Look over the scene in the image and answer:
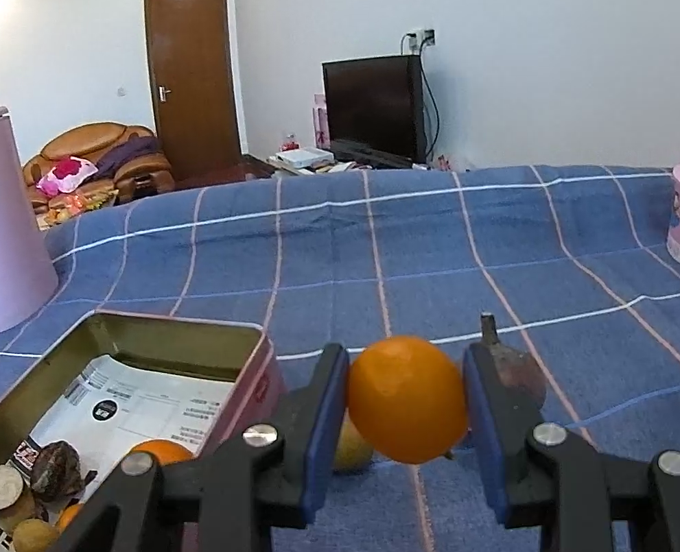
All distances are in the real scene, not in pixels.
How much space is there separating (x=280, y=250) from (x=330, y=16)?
7.409ft

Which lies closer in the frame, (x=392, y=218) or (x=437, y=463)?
(x=437, y=463)

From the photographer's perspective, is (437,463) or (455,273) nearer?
(437,463)

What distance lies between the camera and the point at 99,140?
3151mm

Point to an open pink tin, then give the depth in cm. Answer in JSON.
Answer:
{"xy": [256, 333], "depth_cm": 22.5}

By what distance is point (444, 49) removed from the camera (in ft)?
4.718

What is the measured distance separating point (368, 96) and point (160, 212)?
152.4 cm

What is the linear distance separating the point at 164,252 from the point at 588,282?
1.305 feet

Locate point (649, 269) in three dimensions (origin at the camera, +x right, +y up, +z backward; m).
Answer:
(0.274, 0.002, -0.301)

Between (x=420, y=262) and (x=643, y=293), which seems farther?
(x=420, y=262)

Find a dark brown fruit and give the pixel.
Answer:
[57,469]

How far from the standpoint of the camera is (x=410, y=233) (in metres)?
0.380

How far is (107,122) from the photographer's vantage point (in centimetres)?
344.4

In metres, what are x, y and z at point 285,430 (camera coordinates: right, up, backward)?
(-0.012, -0.033, -0.084)

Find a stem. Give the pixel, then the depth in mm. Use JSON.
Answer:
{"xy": [517, 369], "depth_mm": 178}

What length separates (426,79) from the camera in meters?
1.590

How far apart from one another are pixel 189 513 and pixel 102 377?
0.239m

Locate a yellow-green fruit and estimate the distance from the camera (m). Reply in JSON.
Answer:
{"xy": [353, 449], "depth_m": 0.181}

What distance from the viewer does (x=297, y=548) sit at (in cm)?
15.3

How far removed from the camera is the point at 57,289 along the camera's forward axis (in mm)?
405

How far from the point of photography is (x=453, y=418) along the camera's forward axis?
10.9 centimetres
